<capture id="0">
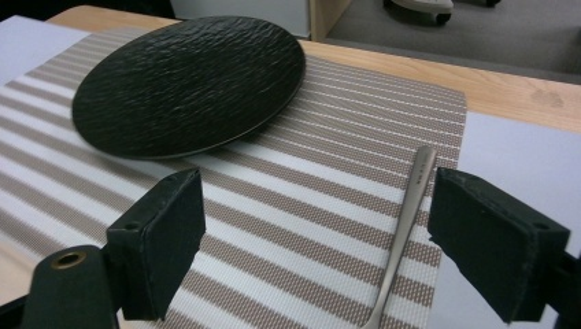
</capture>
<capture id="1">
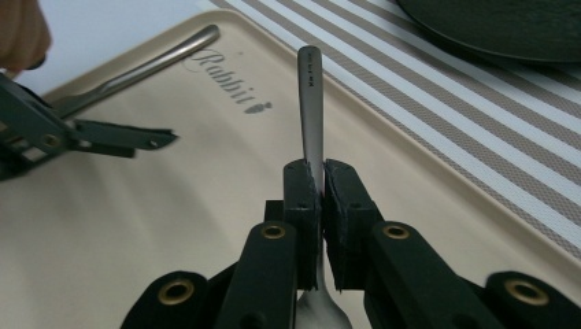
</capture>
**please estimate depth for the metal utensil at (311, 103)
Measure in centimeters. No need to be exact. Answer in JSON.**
{"estimate_cm": 13}

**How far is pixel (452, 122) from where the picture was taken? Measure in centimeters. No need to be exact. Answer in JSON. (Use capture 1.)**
{"estimate_cm": 19}

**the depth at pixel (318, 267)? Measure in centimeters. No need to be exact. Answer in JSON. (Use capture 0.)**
{"estimate_cm": 17}

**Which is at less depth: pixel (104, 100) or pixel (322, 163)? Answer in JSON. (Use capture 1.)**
{"estimate": "pixel (322, 163)"}

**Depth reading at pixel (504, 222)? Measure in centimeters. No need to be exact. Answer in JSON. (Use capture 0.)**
{"estimate_cm": 7}

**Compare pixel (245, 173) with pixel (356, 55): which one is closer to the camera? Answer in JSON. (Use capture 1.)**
{"estimate": "pixel (245, 173)"}

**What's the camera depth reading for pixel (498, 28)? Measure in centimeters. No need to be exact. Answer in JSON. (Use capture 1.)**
{"estimate_cm": 22}

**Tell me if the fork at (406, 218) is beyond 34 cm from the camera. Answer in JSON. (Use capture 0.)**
{"estimate": false}

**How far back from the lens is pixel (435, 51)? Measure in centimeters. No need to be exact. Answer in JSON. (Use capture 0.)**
{"estimate_cm": 137}

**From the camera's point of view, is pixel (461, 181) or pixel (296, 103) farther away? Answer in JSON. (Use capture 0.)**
{"estimate": "pixel (296, 103)"}

